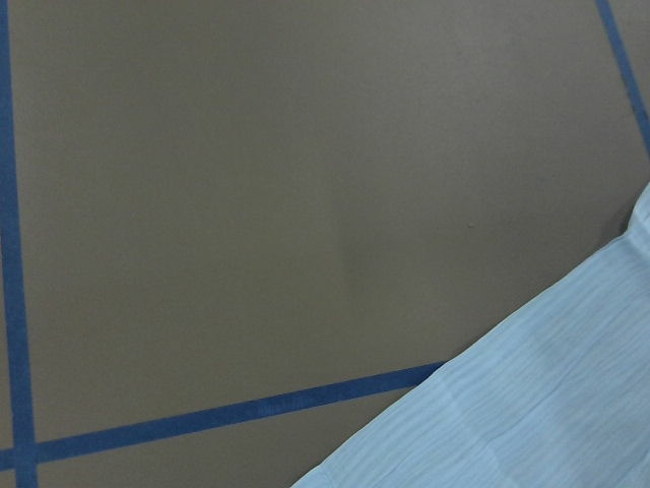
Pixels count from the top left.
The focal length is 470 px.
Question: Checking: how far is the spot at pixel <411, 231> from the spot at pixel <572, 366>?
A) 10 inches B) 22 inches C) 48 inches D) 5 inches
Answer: D

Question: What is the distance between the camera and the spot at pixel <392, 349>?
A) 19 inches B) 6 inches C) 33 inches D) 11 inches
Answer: D

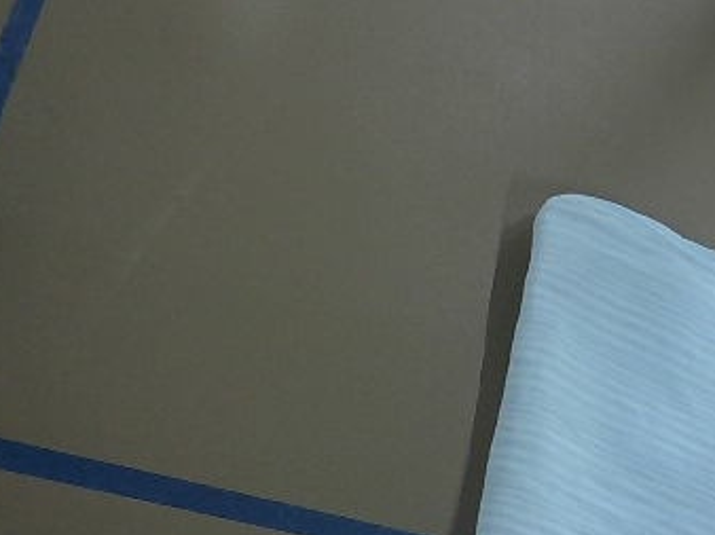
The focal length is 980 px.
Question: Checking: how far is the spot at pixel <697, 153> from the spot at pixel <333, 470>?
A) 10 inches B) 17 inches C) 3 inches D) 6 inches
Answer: A

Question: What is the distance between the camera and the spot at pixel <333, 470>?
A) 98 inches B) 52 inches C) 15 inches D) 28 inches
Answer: C

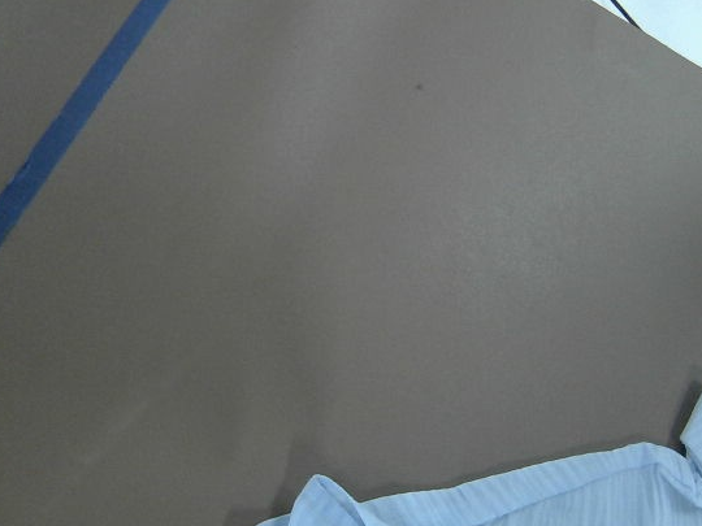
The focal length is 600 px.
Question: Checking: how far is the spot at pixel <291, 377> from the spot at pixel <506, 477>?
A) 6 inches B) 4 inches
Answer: B

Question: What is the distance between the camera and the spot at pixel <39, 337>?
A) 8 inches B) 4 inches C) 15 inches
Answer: A

